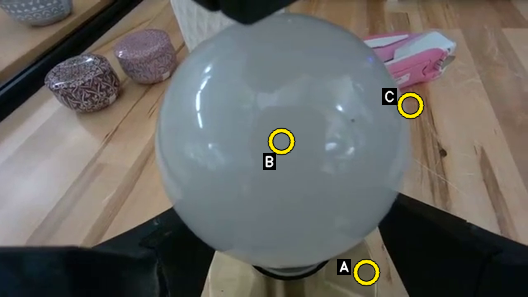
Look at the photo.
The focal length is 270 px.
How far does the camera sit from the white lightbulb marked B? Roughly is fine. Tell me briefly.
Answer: I'd estimate 6 cm.
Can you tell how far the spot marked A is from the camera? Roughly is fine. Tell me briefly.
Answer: Somewhere near 16 cm.
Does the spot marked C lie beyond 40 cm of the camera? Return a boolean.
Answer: False
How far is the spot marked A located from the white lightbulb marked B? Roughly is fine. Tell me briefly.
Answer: Roughly 14 cm in a straight line.
